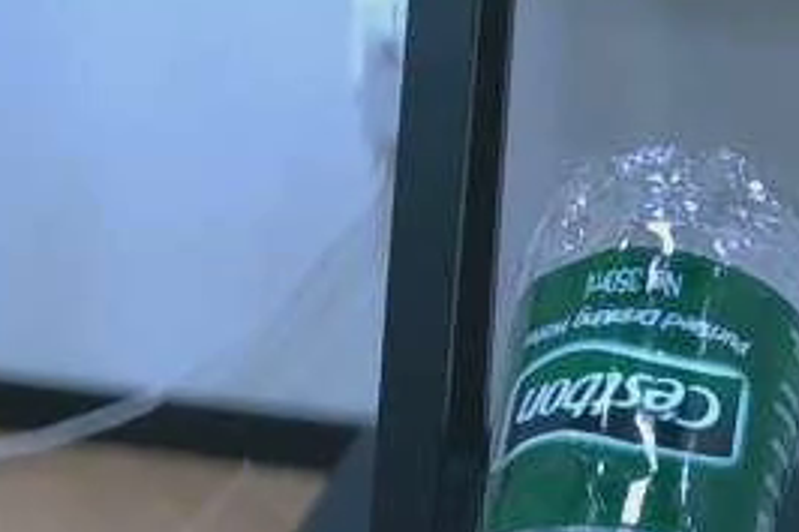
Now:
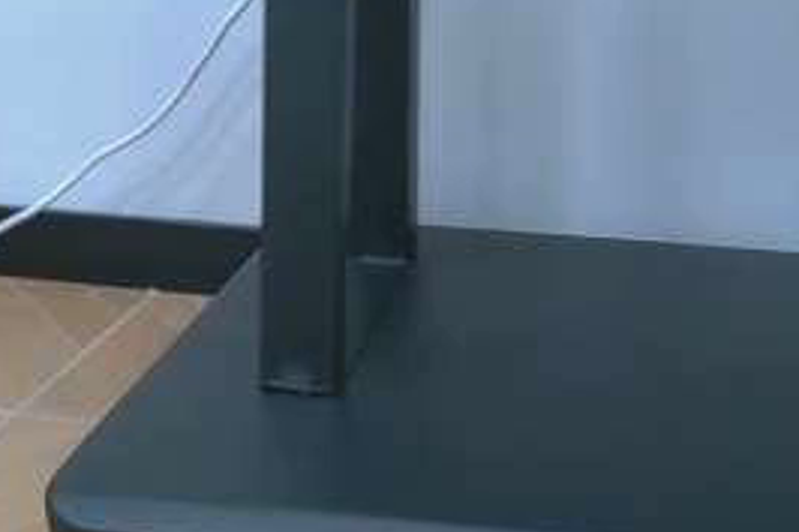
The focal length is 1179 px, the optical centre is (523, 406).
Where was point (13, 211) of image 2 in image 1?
[134, 391]
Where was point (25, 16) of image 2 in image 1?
[155, 232]
